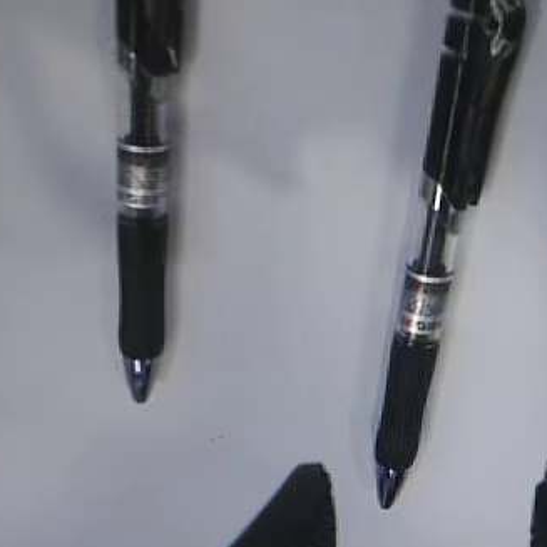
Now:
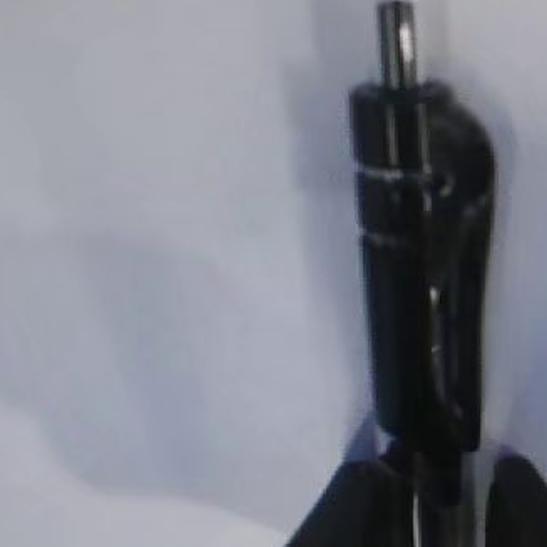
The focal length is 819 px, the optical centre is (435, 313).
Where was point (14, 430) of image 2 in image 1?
[303, 172]
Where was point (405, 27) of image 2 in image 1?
out of view
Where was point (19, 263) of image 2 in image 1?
[325, 55]
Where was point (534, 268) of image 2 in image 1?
out of view
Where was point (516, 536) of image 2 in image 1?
on the gripper
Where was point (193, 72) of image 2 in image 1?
out of view
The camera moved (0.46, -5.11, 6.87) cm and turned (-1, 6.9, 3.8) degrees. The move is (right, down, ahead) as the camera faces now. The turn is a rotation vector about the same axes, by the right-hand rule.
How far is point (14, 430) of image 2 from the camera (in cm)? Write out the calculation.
In image 1: (303, 172)
Lens distortion: small
Without the rotation = (303, 172) rotated by (1, -6.9, -3.8) degrees = (189, 166)
Parallax in y = 166 − 430 = -264 px
Pixels from centre = 166 − 313 = -147 px
Depth = (focal length × move down − pixels from centre × move ahead) ÷ parallax = (819 × (-5.11) − (-147) × 6.87) ÷ (-264) = (-4185.09 − (-1009.89)) ÷ (-264) = -3175.2 ÷ (-264) = 12.0 cm
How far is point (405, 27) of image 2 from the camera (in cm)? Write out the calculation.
In image 1: out of view, so can't triangulate
Depth ≈ 8.8 cm
